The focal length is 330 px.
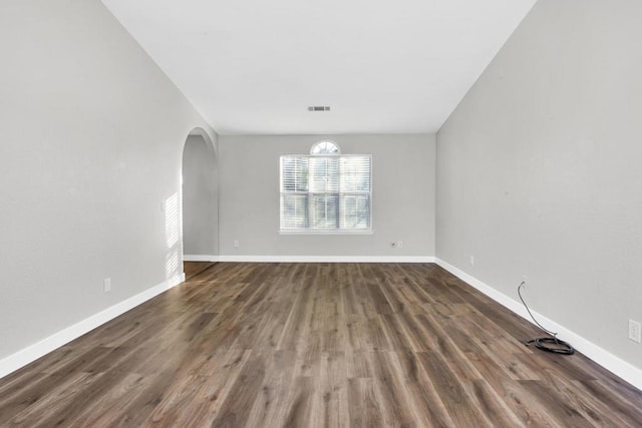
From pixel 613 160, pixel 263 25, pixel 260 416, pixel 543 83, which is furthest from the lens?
pixel 263 25

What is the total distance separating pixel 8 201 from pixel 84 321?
1190mm

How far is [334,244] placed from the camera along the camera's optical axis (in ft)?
20.7

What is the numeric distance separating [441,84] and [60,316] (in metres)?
4.84

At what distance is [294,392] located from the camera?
185 centimetres

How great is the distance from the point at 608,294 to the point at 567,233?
1.82 ft

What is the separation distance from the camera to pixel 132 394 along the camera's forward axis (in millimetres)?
1842

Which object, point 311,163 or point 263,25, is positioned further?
point 311,163

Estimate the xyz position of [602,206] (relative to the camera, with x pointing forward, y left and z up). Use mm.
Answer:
(2197, -1898, 47)

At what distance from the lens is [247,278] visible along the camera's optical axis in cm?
485

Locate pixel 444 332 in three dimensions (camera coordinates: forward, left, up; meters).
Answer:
(2.73, -1.04, -0.99)

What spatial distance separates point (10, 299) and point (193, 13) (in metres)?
2.89

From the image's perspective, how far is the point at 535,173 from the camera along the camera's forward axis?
118 inches

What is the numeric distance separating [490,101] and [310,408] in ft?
12.5

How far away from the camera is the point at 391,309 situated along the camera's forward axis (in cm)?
336

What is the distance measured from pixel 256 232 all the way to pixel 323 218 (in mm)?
1328

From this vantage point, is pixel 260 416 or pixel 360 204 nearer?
pixel 260 416

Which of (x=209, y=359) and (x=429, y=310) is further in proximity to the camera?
(x=429, y=310)

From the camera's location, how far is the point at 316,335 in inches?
105

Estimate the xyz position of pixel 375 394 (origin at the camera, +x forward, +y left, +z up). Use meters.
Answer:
(1.82, -0.31, -1.01)

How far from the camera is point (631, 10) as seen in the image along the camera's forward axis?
1.97 m

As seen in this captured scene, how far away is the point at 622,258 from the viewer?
6.69 feet

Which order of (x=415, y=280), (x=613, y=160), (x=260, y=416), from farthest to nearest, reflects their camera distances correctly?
(x=415, y=280) → (x=613, y=160) → (x=260, y=416)
